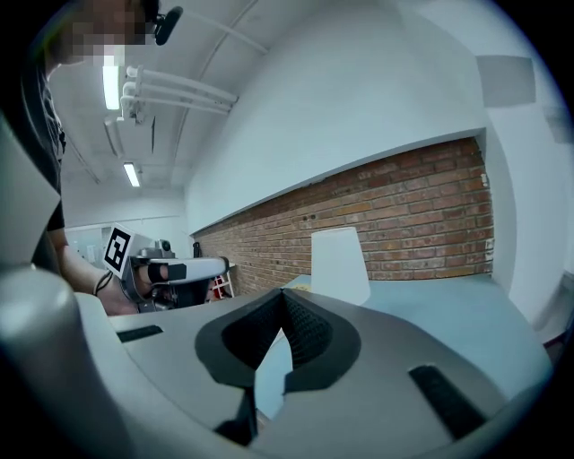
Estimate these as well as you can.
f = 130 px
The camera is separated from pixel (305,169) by 0.807 m.
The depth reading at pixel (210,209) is 2.016 m.
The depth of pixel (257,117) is 1.061 m.
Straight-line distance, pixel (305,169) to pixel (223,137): 1.509 m.
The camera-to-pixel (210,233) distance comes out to 2.618 m.
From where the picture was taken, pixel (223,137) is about 1.558 m away.
